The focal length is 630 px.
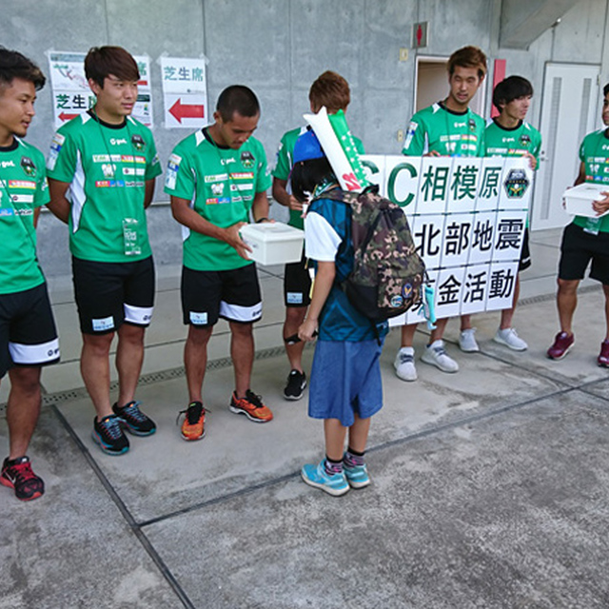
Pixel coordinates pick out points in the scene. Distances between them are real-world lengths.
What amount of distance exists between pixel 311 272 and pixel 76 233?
1164mm

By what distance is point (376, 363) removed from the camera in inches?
104

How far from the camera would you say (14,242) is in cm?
245

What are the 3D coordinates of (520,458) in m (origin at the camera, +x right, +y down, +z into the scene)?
(1.03, 0.73, 3.03)

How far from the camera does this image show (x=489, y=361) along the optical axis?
430cm

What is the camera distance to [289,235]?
2.65 meters

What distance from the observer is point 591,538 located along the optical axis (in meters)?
2.43

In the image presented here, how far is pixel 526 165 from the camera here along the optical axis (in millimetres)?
4246

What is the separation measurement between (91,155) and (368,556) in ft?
6.66

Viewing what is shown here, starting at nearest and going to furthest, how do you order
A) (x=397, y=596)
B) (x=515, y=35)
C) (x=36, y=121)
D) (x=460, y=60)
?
1. (x=397, y=596)
2. (x=460, y=60)
3. (x=36, y=121)
4. (x=515, y=35)

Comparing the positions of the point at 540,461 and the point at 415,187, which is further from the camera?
the point at 415,187

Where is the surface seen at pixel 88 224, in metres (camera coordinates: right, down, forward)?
(-0.98, -0.36, 2.86)

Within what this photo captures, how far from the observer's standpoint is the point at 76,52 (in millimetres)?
5691

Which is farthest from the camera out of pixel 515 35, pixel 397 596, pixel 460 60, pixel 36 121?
pixel 515 35

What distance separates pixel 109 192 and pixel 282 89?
4.44 m

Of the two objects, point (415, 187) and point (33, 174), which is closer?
point (33, 174)

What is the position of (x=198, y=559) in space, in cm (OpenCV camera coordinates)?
(-38, 92, 229)

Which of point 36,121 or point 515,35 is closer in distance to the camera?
point 36,121

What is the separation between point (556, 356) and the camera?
169 inches

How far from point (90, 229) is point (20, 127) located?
573mm

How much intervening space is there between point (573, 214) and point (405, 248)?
212 centimetres

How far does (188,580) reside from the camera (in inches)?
85.9

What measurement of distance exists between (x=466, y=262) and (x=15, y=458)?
9.54 feet
